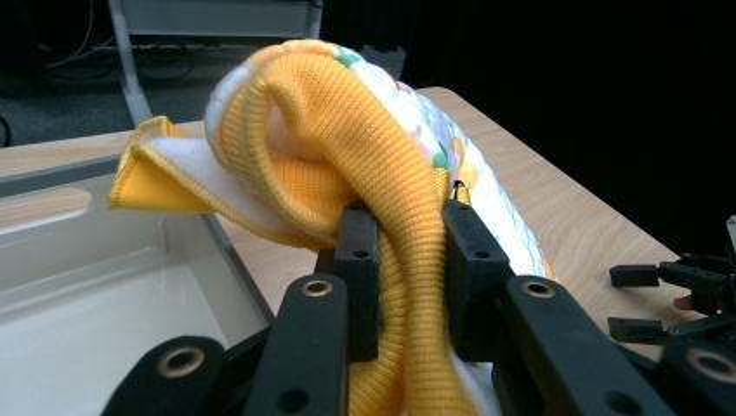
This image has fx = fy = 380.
**Is the cloth at 348,141 further back in the scene than the spot at 4,281?**
no

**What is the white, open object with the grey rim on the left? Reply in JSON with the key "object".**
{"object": "tray"}

**Of the spot at 335,316 and the spot at 396,264, which has the smaller depth? Reply in plain English.**
Of the spot at 335,316 and the spot at 396,264, the camera is closer to the spot at 335,316.

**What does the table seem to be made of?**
Light wood or wood laminate

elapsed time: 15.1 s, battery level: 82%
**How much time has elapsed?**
15.1 s

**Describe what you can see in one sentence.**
A black gripper is holding a yellow ribbed and white patterned piece of fabric above a light wooden table, with a white tray to the left and another black gripper at the right.

